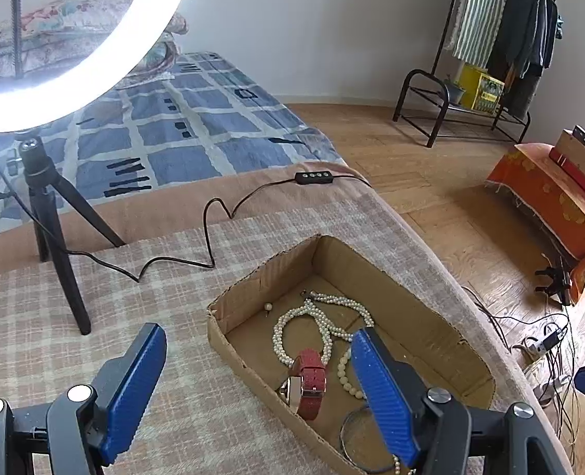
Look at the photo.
Comparing the watch near (309, 381) with the surface at (234, 33), the nearer to the camera is the watch near (309, 381).
Looking through the camera, the surface at (244, 93) is about 88.9 centimetres away.
The z-distance from the camera to the surface at (173, 395) is 25.7 centimetres.
The surface at (87, 167) and the watch near (309, 381) are 54.1 centimetres apart.
